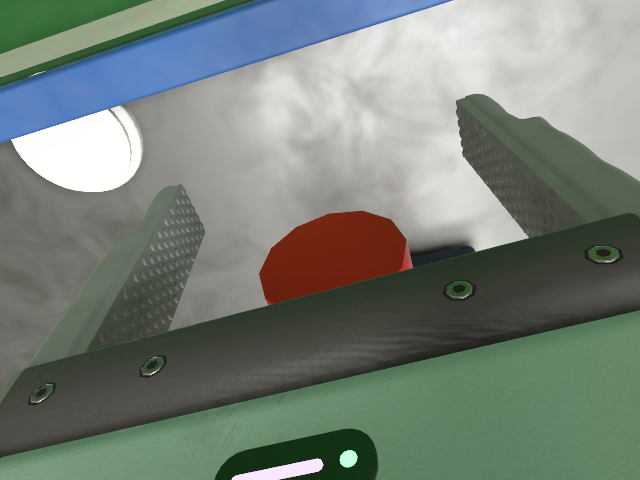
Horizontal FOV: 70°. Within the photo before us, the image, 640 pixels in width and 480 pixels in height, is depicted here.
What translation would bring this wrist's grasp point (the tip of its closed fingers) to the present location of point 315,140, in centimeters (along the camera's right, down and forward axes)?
(-0.4, -5.2, 18.2)

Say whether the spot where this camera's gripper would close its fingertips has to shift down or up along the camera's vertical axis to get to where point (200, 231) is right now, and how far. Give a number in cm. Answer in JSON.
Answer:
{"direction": "down", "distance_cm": 2.4}

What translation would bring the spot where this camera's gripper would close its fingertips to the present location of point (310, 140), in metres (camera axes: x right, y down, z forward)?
(-0.008, -0.052, 0.182)

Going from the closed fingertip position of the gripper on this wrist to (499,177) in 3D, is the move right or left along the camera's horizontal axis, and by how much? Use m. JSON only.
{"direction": "right", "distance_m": 0.054}

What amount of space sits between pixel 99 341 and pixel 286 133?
0.901ft

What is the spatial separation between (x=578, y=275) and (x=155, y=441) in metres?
0.06

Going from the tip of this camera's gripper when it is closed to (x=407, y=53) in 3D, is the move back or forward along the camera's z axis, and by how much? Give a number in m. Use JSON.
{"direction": "forward", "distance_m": 0.141}

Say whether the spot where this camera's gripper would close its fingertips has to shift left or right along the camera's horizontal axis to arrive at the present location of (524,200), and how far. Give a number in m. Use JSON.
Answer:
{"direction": "right", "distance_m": 0.054}

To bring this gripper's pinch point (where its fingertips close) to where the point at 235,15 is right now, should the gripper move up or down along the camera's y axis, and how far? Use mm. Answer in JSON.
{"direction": "up", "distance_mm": 115}

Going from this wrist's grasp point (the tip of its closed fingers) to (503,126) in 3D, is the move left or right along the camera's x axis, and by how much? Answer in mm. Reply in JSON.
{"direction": "right", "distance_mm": 54}

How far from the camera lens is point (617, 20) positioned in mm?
313

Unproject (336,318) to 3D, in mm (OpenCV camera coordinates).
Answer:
(3, 12, 71)

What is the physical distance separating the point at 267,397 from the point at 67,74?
33.0 cm

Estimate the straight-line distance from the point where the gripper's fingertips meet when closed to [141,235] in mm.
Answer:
73

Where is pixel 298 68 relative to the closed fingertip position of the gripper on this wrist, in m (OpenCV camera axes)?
(-0.016, -0.096, 0.146)

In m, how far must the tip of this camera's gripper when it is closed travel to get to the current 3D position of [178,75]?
0.18

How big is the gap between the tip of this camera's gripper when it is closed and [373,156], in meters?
0.20

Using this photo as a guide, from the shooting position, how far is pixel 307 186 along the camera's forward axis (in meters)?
0.39

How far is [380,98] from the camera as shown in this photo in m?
0.34

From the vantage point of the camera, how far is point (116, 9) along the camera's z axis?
1.07 m
